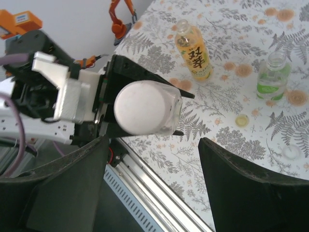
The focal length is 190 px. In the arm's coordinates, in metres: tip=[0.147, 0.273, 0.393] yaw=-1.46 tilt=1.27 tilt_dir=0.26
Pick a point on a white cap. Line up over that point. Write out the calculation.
White cap: at (142, 107)
Going straight down, the gripper lands at: (153, 139)
Gap right in the image ≈ 0.003 m
Gap up in the image ≈ 0.017 m
Image right, in the arm's axes = (cos(yaw), sin(yaw)) = (cos(-1.46), sin(-1.46)) = (0.111, -0.994)
Image up, in the arm's axes = (-sin(yaw), cos(yaw)) = (0.994, 0.111)
Move = gap right × image right + gap up × image up = 0.003 × (0.111, -0.994) + 0.017 × (0.994, 0.111) = (0.017, -0.001) m
Target = tip + move = (0.147, 0.273) + (0.017, -0.001) = (0.164, 0.272) m
Length of the move = √(0.017² + (-0.001)²) = 0.017 m
Lined up already (within 0.02 m)? 0.017 < 0.02, so yes
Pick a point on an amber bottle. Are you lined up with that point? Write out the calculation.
Amber bottle: at (194, 53)
Going straight down, the gripper lands at: (153, 139)
Gap right in the image ≈ -0.009 m, after correcting for the viewing angle (in raw pixels, the point is right of the landing spot)
Gap up in the image ≈ 0.262 m
Image right, in the arm's axes = (cos(yaw), sin(yaw)) = (cos(-1.46), sin(-1.46)) = (0.111, -0.994)
Image up, in the arm's axes = (-sin(yaw), cos(yaw)) = (0.994, 0.111)
Move = gap right × image right + gap up × image up = -0.009 × (0.111, -0.994) + 0.262 × (0.994, 0.111) = (0.259, 0.038) m
Target = tip + move = (0.147, 0.273) + (0.259, 0.038) = (0.406, 0.311) m
Length of the move = √(0.259² + 0.038²) = 0.262 m
Lined up (within 0.02 m)? 0.262 ≥ 0.02, so no
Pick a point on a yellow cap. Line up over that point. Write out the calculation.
Yellow cap: at (241, 120)
Going straight down, the gripper lands at: (153, 139)
Gap right in the image ≈ 0.070 m
Gap up in the image ≈ 0.131 m
Image right, in the arm's axes = (cos(yaw), sin(yaw)) = (cos(-1.46), sin(-1.46)) = (0.111, -0.994)
Image up, in the arm's axes = (-sin(yaw), cos(yaw)) = (0.994, 0.111)
Move = gap right × image right + gap up × image up = 0.070 × (0.111, -0.994) + 0.131 × (0.994, 0.111) = (0.138, -0.055) m
Target = tip + move = (0.147, 0.273) + (0.138, -0.055) = (0.285, 0.218) m
Length of the move = √(0.138² + (-0.055)²) = 0.149 m
Lined up already (within 0.02 m)? 0.149 ≥ 0.02, so no
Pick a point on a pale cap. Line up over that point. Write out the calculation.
Pale cap: at (289, 152)
Going straight down, the gripper lands at: (153, 139)
Gap right in the image ≈ 0.159 m
Gap up in the image ≈ 0.042 m, after correcting for the viewing angle (in raw pixels, the point is below the landing spot)
Image right, in the arm's axes = (cos(yaw), sin(yaw)) = (cos(-1.46), sin(-1.46)) = (0.111, -0.994)
Image up, in the arm's axes = (-sin(yaw), cos(yaw)) = (0.994, 0.111)
Move = gap right × image right + gap up × image up = 0.159 × (0.111, -0.994) + 0.042 × (0.994, 0.111) = (0.059, -0.153) m
Target = tip + move = (0.147, 0.273) + (0.059, -0.153) = (0.206, 0.120) m
Length of the move = √(0.059² + (-0.153)²) = 0.164 m
Lined up already (within 0.02 m)? 0.164 ≥ 0.02, so no
